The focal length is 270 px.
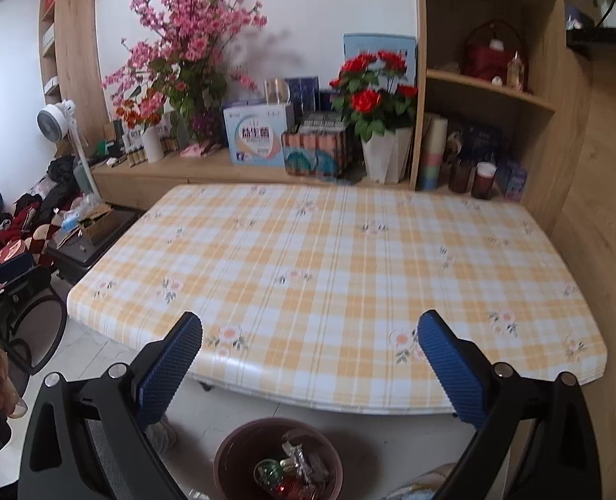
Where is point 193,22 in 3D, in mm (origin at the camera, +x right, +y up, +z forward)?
(-452, 876, 693)

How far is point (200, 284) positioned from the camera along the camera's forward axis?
1.615 ft

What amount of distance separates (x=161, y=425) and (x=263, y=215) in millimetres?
712

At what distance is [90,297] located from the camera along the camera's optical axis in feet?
1.516

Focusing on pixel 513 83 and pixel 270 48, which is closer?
pixel 513 83

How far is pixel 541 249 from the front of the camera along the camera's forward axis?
0.503 metres

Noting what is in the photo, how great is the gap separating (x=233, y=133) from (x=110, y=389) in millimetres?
1072

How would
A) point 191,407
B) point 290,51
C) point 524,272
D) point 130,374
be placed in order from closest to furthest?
1. point 130,374
2. point 524,272
3. point 191,407
4. point 290,51

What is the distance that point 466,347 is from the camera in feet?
0.263

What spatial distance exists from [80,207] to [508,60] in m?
2.066

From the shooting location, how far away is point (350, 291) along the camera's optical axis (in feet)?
1.521

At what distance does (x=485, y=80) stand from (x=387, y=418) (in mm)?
1127

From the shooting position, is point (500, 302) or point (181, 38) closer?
point (500, 302)

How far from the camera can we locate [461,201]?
2.255ft

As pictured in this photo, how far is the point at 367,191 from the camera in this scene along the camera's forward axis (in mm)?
741

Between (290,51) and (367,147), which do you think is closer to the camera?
(367,147)

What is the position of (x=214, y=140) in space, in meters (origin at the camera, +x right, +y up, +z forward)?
(-0.471, 0.546, 1.222)

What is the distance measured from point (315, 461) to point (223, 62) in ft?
5.314

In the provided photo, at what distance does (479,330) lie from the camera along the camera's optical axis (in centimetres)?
36.9

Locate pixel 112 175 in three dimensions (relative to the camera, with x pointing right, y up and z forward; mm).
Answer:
(-1192, 439, 1283)

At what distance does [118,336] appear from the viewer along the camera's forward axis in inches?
16.12

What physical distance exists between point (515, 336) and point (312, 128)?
0.887m

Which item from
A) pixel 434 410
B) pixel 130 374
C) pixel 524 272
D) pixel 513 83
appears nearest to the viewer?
pixel 130 374
